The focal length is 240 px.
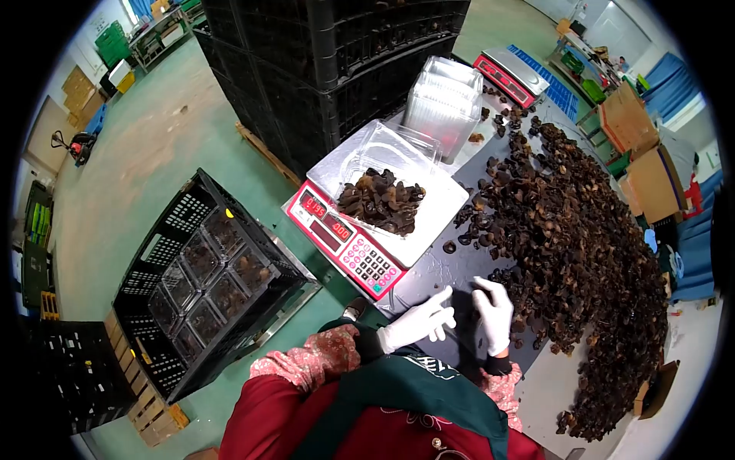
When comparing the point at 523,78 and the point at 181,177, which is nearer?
the point at 523,78

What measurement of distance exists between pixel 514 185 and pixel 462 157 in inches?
6.78

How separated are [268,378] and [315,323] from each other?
0.994 metres

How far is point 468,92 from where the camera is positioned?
1.709 feet

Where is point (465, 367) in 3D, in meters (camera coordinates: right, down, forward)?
(0.240, 0.325, 0.502)

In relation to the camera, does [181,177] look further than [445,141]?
Yes

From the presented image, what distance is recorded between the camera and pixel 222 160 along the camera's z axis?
52.45 inches

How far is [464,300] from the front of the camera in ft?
1.753

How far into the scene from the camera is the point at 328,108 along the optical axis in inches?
16.91

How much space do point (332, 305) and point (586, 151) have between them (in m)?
1.575

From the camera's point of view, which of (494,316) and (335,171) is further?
(335,171)

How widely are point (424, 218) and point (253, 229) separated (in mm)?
505

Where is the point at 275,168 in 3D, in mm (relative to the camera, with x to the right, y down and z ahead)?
(-611, -454, 1347)

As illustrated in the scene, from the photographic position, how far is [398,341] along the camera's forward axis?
0.345 metres

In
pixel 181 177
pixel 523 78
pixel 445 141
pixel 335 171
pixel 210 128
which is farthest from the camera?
pixel 210 128

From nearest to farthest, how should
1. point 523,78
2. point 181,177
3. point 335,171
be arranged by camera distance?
point 335,171
point 523,78
point 181,177

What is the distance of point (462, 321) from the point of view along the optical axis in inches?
20.95

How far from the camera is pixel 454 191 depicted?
480mm

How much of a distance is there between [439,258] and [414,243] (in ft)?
0.450

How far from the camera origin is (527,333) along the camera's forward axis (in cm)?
51.8

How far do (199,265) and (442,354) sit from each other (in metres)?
0.775

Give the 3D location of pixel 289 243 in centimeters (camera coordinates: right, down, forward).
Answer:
(-49.1, 1.6, 133.9)

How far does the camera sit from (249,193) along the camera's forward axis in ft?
4.394
